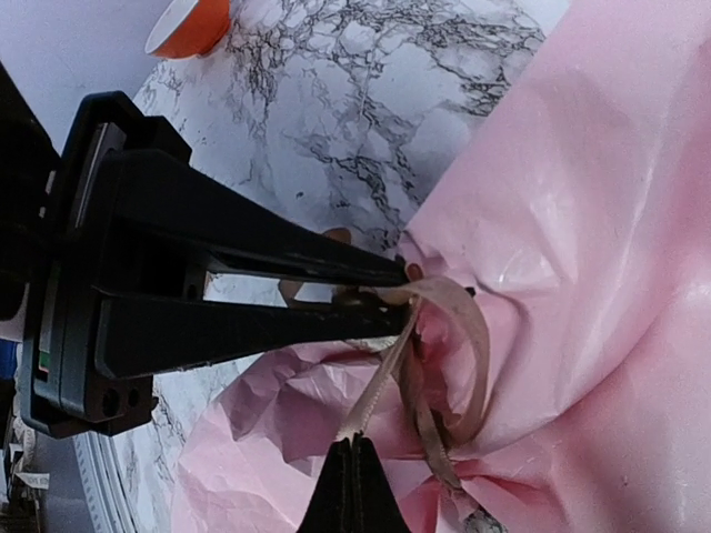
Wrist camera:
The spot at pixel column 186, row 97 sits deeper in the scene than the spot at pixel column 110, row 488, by 87 mm.
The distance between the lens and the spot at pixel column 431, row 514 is 94 mm.
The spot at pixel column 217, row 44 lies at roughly 352 mm from the camera.
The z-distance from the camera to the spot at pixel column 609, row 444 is 81 mm.
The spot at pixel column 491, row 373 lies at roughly 90 mm from the camera.
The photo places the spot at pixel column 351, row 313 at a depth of 100 mm.
